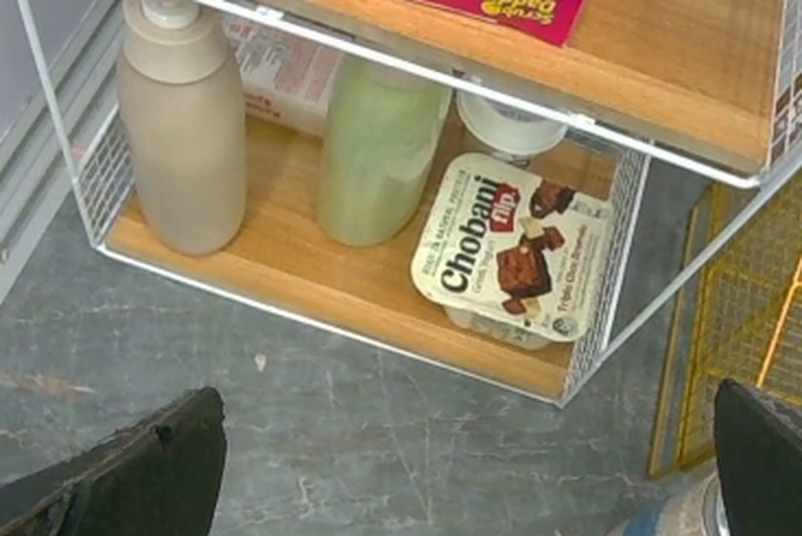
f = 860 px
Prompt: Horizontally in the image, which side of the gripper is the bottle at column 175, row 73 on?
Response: left

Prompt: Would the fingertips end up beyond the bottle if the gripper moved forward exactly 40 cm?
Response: yes

